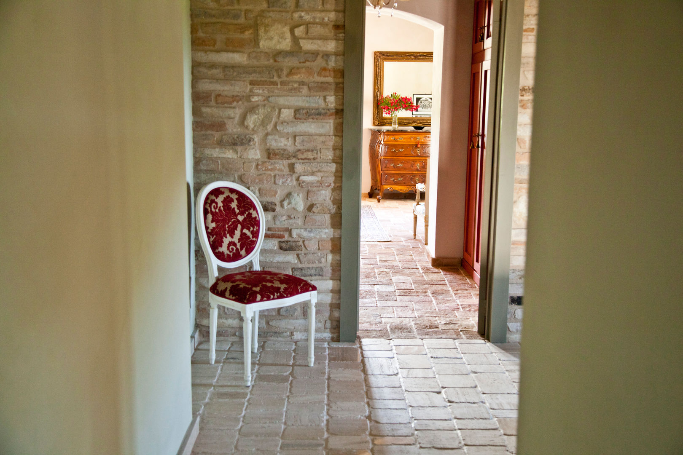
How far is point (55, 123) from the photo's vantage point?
3.85ft

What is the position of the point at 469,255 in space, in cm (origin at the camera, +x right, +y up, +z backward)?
(117, -25, -538)

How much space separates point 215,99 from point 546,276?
111 inches

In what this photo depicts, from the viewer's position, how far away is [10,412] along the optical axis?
98 centimetres

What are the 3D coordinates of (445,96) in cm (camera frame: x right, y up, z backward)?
(95, 120, -537)

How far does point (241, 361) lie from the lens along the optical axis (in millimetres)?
3486

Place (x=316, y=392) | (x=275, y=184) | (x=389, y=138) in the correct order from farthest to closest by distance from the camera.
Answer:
(x=389, y=138) → (x=275, y=184) → (x=316, y=392)

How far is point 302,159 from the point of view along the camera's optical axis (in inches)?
144

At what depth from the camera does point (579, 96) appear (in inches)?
41.6

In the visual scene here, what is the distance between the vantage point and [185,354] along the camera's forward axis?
2.52 metres

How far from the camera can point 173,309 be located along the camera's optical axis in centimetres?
229

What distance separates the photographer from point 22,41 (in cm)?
103

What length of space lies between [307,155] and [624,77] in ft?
9.27

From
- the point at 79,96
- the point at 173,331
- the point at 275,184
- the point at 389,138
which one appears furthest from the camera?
the point at 389,138

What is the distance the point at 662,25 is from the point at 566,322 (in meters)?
0.54

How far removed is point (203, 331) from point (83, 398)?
2510 millimetres

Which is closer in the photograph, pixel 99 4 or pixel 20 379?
pixel 20 379

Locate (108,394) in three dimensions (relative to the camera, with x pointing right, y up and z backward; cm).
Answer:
(-60, -43, -151)

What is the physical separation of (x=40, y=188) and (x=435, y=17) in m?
4.74

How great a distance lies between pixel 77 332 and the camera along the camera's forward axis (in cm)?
129

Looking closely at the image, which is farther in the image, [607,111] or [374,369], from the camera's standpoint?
[374,369]

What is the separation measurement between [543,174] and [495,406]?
2.09 meters
